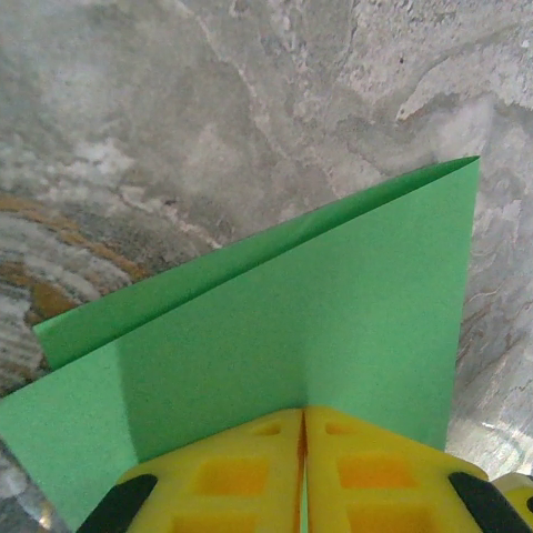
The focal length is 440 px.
Give me the side offset to the thin bright green paper sheet near (333, 308), measured from the fingertips. (Unit: cm) Right by 0.7cm
Approach-axis distance from fingertips to the thin bright green paper sheet near (333, 308), please. (Unit: cm) About 0.6cm
Based on the hand-eye camera, up or down to aim at the thin bright green paper sheet near (333, 308)? Up
